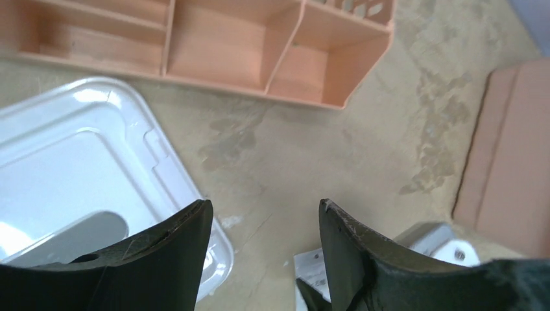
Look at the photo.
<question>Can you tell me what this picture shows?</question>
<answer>Two black gripper fingers reach over a worn, greyish-beige surface with a white tray-like item on the left, an orange-brown compartmented organizer at the top, a pinkish-brown object on the right and a small white item near the bottom.</answer>
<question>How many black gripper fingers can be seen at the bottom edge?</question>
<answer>Two.</answer>
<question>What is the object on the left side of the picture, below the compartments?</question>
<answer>It looks like a shallow white plastic tray or lid with rounded corners.</answer>
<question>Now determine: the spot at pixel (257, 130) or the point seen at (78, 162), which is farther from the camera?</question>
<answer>the spot at pixel (257, 130)</answer>
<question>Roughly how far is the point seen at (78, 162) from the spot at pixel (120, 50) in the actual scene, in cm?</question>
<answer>roughly 9.0 cm</answer>
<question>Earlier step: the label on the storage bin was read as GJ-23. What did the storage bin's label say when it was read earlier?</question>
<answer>The storage bin's label read GJ-23.</answer>
